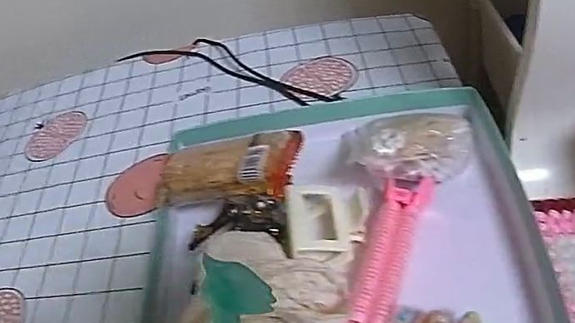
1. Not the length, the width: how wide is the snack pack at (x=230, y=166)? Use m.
0.037 m
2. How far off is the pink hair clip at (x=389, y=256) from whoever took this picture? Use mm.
275 mm
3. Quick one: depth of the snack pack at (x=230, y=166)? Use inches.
11.9 in
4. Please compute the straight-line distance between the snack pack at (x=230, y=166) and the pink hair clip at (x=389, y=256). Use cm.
10.6 cm
